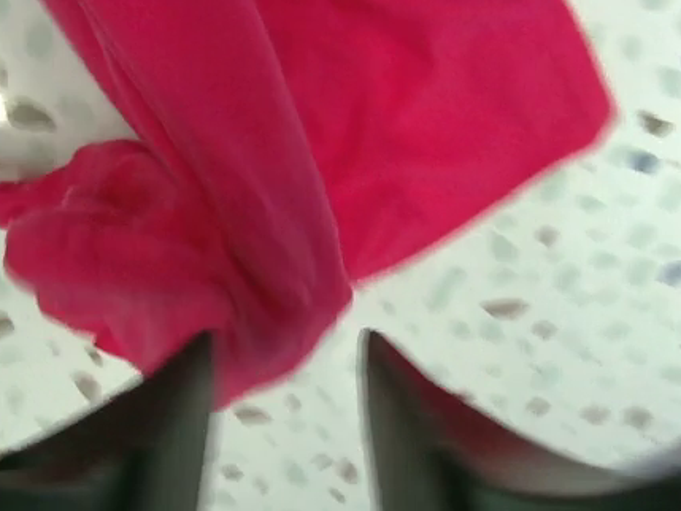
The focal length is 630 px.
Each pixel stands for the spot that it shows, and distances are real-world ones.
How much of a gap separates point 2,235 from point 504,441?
27.5 centimetres

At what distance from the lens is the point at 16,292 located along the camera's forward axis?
0.302m

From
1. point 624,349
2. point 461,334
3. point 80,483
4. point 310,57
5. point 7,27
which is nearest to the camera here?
point 80,483

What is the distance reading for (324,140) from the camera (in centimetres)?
30.4

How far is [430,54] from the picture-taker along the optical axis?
30.0 centimetres

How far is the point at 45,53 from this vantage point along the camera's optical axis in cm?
25.7

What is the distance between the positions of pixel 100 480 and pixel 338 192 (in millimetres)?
262

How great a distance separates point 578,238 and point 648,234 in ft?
0.155

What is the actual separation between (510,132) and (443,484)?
0.940 ft

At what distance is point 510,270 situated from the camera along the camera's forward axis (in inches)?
14.80

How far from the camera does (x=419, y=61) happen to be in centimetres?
30.0

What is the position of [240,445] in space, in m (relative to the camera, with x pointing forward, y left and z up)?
(0.386, 0.063, -0.119)

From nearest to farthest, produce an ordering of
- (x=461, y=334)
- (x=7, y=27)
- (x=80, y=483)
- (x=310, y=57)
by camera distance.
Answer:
(x=80, y=483)
(x=7, y=27)
(x=310, y=57)
(x=461, y=334)

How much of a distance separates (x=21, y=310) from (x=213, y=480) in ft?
0.549

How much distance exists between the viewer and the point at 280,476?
16.03 inches

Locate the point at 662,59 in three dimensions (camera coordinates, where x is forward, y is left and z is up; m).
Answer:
(0.336, -0.166, 0.101)

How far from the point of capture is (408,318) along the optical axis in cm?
37.3

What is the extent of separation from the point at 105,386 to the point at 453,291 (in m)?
0.207

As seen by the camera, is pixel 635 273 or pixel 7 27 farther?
pixel 635 273

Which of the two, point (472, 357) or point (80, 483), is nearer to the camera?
point (80, 483)

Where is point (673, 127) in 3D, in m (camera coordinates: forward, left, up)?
(0.358, -0.183, 0.070)

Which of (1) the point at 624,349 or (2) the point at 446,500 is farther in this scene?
(1) the point at 624,349

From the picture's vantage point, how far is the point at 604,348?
1.398 feet
